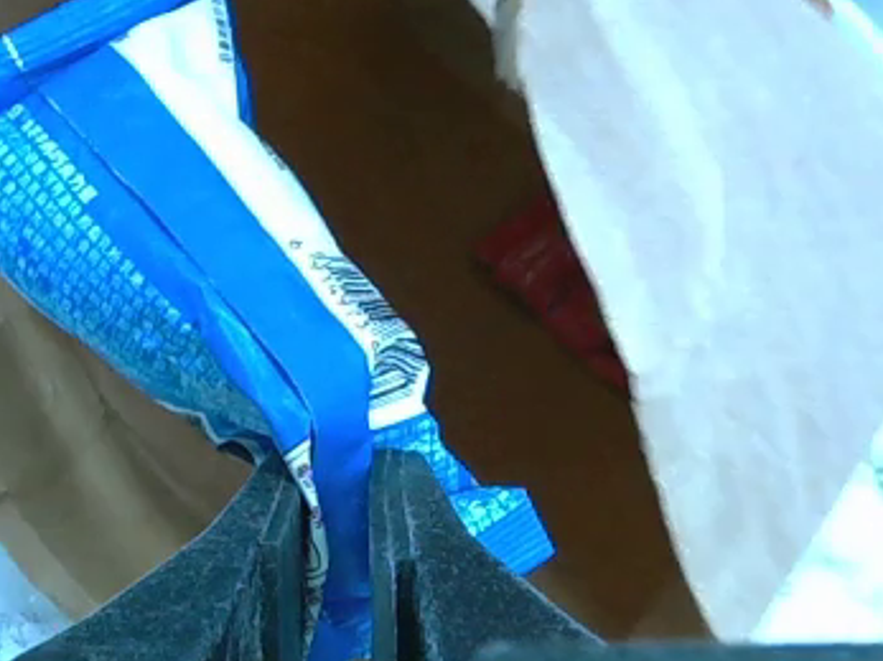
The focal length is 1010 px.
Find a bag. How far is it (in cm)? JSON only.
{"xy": [772, 212], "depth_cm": 20.1}
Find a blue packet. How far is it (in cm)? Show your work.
Location: (87, 148)
Opposite edges: (20, 28), (362, 655)
Apparent size = √((362 - 20)² + (655 - 28)²) = 714 px
Physical size ≈ 10.2 cm
Distance from the camera = focal length × physical size / apparent size = 1010 × 10.2 / 714 = 14.4 cm
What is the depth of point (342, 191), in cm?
42.5
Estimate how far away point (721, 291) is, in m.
0.175
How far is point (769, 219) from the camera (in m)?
0.200
